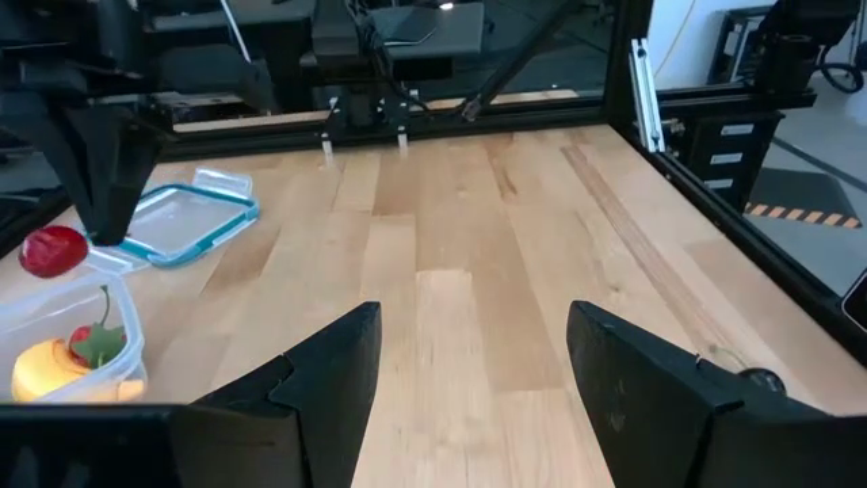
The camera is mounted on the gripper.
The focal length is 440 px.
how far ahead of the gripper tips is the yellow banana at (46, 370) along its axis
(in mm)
~130 mm
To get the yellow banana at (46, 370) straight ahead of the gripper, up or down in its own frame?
Down
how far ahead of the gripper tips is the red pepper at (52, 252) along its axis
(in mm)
~103 mm
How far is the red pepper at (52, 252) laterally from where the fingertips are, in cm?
20.0 cm to the left
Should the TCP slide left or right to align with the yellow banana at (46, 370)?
Left
